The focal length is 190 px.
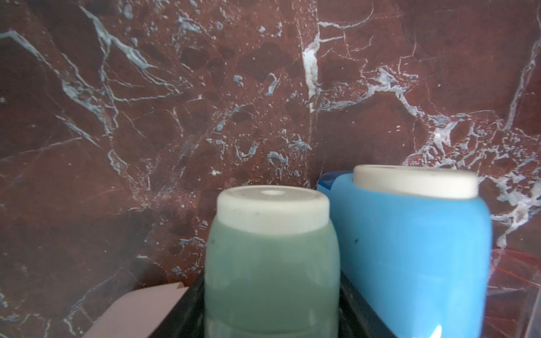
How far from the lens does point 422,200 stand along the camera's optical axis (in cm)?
7.2

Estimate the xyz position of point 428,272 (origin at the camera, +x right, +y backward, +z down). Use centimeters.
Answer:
(6.0, -7.1, 3.7)

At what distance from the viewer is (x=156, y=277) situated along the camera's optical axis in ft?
0.48

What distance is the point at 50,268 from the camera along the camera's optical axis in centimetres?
14.0

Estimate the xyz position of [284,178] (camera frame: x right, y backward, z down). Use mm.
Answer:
(11, -149, 8)

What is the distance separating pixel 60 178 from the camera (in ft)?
0.45

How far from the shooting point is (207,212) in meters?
0.15

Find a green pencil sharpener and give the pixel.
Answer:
(272, 258)

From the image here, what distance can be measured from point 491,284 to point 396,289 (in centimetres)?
18.4

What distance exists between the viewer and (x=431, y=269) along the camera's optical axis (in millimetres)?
71

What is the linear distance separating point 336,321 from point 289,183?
0.301ft

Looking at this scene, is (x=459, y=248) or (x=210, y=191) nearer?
(x=459, y=248)

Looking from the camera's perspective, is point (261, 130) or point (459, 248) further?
point (261, 130)

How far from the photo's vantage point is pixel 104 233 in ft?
0.46

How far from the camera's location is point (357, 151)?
0.498 feet

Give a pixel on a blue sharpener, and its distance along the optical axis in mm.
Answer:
(410,248), 72 mm

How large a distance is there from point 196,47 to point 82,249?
16.4cm

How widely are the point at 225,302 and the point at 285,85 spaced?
5.19 inches
